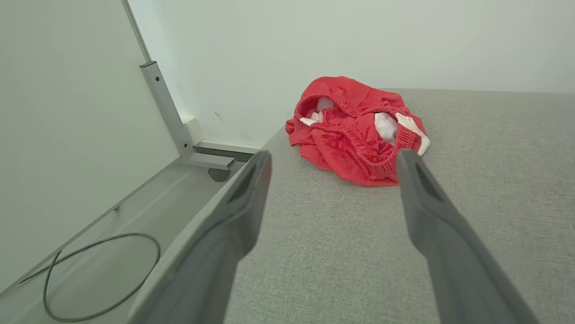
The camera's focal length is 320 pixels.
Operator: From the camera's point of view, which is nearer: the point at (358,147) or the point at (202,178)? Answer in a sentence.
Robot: The point at (358,147) is closer to the camera.
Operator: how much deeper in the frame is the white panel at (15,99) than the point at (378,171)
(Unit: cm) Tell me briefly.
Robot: Around 37.5 centimeters deeper.
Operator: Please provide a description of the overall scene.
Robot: A crumpled red cloth item with some white parts lies on a grey, textured surface near a pale wall. Two dark gripper fingers extend into the view from the lower edge. On the left are a pale panel, a slanted metal piece and a looped thin cable.
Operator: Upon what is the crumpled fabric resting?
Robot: On the grey surface.
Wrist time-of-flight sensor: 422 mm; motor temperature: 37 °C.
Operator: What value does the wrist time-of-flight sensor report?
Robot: The wrist time-of-flight sensor reports 422 mm.
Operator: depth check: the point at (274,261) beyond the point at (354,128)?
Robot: No
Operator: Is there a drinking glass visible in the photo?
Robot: No, there is not.
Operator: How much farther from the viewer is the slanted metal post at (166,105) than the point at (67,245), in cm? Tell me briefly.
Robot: Close to 18.6 centimeters.
